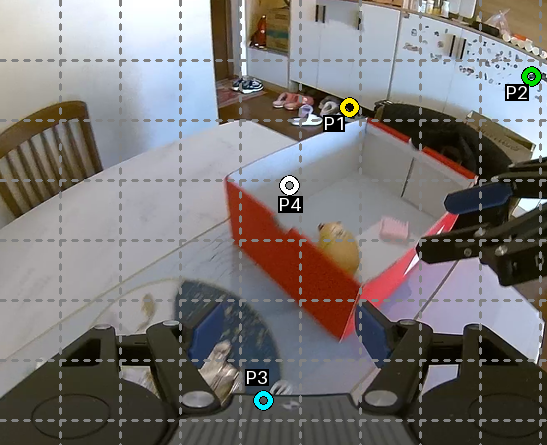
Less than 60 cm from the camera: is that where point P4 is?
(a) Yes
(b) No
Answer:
a
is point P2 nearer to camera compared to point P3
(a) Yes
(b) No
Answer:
b
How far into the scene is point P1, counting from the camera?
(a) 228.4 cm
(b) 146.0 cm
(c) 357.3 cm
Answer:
a
